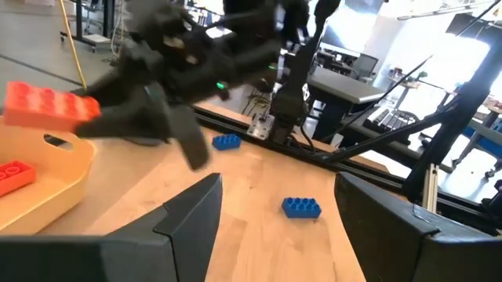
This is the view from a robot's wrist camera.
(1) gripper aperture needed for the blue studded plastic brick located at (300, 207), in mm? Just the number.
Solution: 34
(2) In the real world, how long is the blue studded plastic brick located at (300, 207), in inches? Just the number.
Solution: 2.7
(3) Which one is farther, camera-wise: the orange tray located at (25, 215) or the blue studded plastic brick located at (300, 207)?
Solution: blue studded plastic brick
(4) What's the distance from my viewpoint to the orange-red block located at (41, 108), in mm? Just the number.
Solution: 201
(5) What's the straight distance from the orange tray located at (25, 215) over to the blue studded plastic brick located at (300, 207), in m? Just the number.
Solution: 0.366
